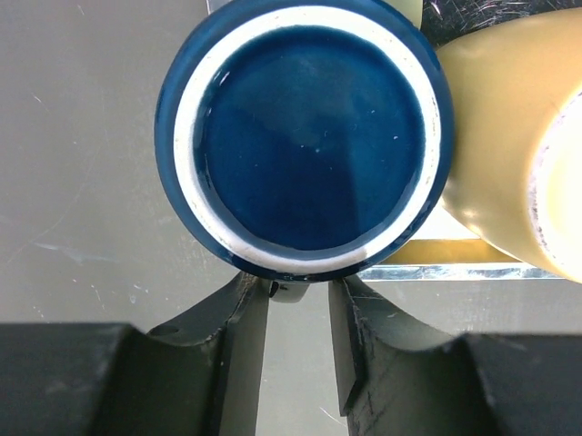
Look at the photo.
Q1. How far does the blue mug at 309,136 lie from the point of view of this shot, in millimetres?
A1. It's roughly 93 mm from the lens.

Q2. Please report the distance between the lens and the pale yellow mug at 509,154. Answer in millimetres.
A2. Looks like 83 mm.

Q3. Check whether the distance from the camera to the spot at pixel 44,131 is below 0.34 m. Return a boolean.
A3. true

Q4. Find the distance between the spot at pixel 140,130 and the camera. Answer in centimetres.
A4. 18.8 cm.

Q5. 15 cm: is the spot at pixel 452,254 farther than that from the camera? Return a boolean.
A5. true

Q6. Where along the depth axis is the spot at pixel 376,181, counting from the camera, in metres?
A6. Roughly 0.096 m from the viewpoint.

